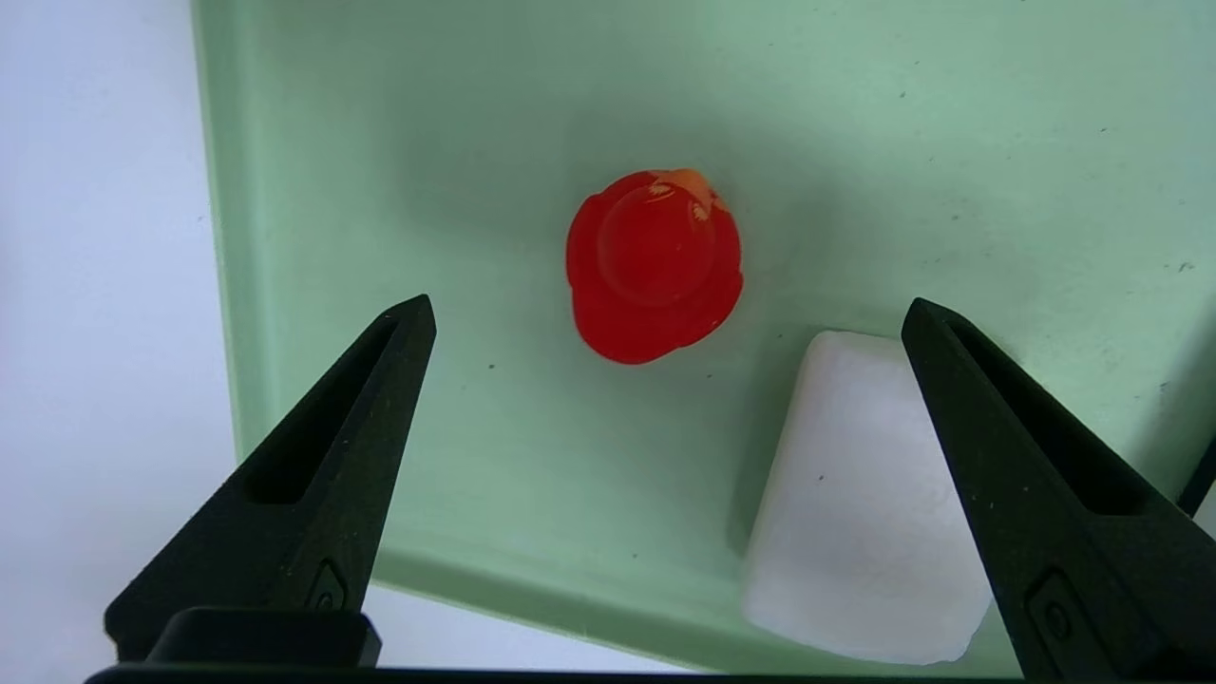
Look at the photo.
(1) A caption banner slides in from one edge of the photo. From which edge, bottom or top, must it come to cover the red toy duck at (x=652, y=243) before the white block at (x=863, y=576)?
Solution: top
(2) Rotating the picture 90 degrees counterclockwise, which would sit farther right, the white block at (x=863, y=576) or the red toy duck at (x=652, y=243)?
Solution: the white block
